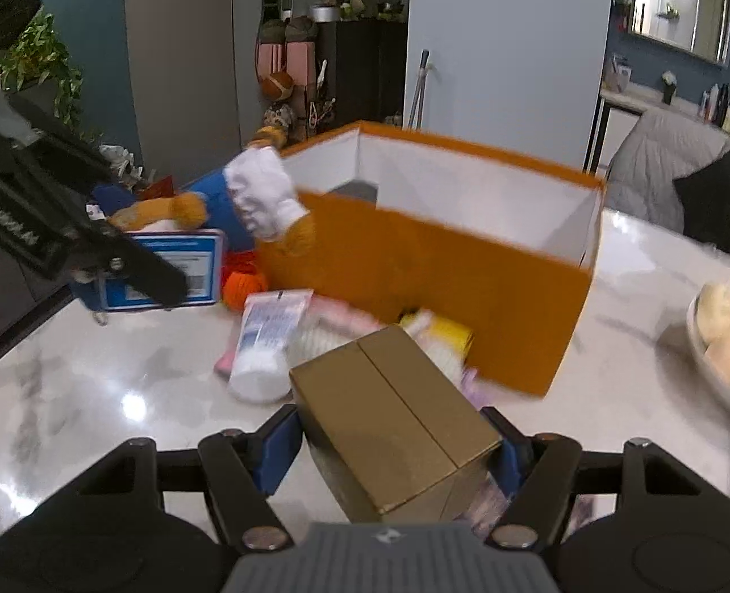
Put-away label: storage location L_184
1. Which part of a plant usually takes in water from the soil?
The roots
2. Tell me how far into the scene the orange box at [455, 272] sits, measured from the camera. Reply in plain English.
Estimated at 0.277 m.
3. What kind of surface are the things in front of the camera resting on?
They are on a shiny white marble-look tabletop.
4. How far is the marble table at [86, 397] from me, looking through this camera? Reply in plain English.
About 0.295 m.
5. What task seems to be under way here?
Packing items into a bin
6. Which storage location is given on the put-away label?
L_184
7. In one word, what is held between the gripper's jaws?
box
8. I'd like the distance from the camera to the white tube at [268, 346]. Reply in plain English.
Roughly 0.277 m.
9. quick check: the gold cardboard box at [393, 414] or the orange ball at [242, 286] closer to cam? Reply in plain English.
The gold cardboard box is nearer.
